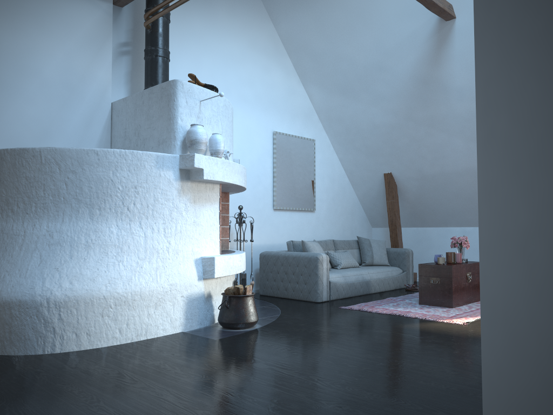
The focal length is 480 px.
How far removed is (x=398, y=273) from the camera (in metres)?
7.39

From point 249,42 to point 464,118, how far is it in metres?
3.25

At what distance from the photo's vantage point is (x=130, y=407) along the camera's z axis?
244 centimetres

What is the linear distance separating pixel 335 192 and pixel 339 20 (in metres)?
2.86

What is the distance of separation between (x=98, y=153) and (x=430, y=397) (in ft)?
10.2

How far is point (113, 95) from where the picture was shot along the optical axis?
5.46 meters

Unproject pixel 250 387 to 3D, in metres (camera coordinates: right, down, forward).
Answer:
(-0.15, 1.03, 2.74)

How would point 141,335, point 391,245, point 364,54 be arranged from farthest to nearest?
point 391,245 > point 364,54 > point 141,335

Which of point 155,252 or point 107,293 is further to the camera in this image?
point 155,252

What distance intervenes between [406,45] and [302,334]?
427 cm

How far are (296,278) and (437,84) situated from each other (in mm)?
3267

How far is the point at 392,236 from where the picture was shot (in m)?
8.14

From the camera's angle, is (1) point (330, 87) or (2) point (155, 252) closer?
(2) point (155, 252)

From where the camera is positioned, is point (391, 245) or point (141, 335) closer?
point (141, 335)

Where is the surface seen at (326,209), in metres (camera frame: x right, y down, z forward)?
(0.85, 0.04, 8.17)

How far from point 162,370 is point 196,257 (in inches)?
60.1

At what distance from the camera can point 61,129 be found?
4.85 metres

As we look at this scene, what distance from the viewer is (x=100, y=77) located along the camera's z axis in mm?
5166

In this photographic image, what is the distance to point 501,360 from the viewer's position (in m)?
0.82

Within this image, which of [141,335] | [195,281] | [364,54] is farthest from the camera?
[364,54]

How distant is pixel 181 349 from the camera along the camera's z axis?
3.61 meters

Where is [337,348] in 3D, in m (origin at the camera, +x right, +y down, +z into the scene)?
(0.47, 1.07, 3.65)

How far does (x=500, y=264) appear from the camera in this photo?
823 millimetres
